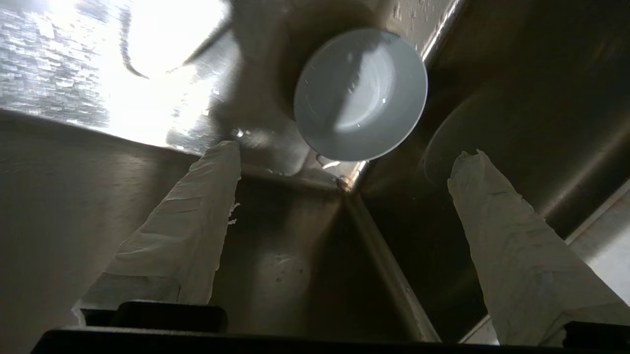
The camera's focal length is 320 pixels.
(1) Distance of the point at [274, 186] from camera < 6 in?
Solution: No.
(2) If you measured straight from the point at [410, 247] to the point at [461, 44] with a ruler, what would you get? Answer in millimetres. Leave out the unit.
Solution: 198
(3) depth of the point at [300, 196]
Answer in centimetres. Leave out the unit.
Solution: 35.2
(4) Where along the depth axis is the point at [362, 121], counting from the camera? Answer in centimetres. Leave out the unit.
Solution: 33.9
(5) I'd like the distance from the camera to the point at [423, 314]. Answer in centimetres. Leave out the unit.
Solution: 27.7
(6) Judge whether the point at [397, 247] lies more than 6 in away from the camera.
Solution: Yes.
